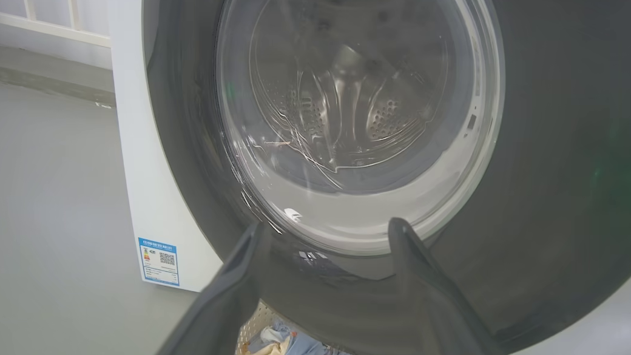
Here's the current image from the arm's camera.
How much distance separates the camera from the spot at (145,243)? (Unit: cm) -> 54.5
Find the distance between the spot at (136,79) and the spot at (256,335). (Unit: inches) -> 17.2
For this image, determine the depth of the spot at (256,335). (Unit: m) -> 0.511
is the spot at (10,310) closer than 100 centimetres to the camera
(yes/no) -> Yes.
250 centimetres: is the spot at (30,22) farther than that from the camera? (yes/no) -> No.
